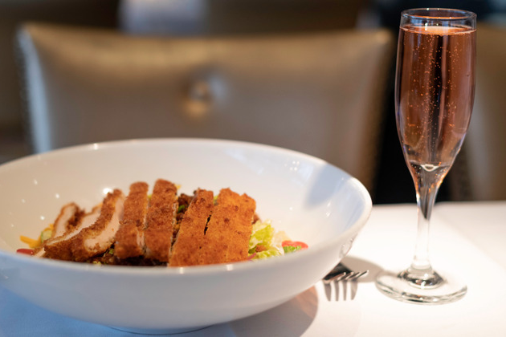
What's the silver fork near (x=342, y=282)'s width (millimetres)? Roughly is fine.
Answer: 24
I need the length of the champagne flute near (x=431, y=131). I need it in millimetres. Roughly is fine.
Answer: 189
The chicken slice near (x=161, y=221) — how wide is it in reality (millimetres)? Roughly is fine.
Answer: 17
